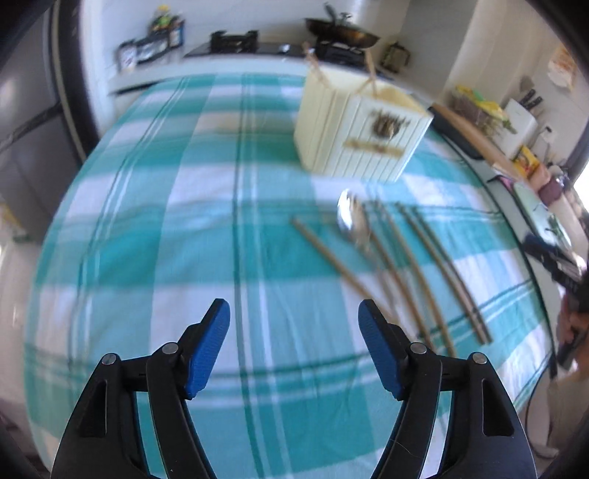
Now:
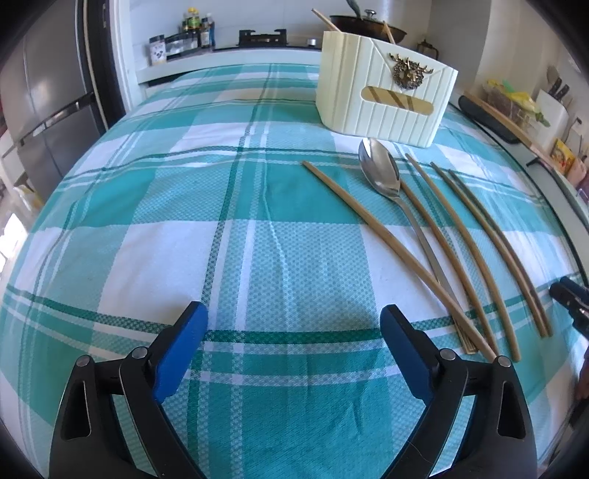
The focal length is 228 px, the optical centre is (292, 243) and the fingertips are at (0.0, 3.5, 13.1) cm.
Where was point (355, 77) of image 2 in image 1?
[338, 132]
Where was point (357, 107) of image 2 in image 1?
[336, 155]
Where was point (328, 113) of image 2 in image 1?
[309, 159]
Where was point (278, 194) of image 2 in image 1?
[276, 257]
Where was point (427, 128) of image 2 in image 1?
[397, 167]
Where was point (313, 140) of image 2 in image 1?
[297, 191]
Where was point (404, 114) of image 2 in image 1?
[378, 158]
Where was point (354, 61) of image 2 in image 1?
[339, 120]
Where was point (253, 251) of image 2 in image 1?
[268, 310]
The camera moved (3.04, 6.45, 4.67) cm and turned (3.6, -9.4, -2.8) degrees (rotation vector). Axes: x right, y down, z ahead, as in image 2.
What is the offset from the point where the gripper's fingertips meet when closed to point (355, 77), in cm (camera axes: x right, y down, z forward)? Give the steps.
Same point in image 1: (338, 132)
Lens distortion: too large to triangulate
Depth by eye ~ 18.7 cm
Right of the camera ~ 6.7 cm
Down from the camera ~ -17.6 cm
Offset = (right, down, depth) - fingertips = (6.7, -17.6, 18.7) - (0.0, 3.5, 13.1) = (6.7, -21.1, 5.6) cm
Would the fingertips close on that exact spot? no
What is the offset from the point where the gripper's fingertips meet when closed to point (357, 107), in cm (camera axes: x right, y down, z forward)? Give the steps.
Same point in image 1: (336, 155)
Lens distortion: too large to triangulate
Depth by eye ~ 21.5 cm
Right of the camera ~ 7.3 cm
Down from the camera ~ -15.3 cm
Offset = (right, down, depth) - fingertips = (7.3, -15.3, 21.5) - (0.0, 3.5, 13.1) = (7.3, -18.8, 8.4) cm
Would the fingertips close on that exact spot? no
